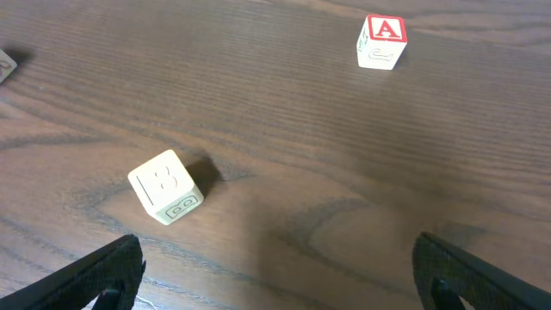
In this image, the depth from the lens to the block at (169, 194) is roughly 15.8 centimeters.
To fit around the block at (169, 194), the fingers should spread 2.9 centimeters.
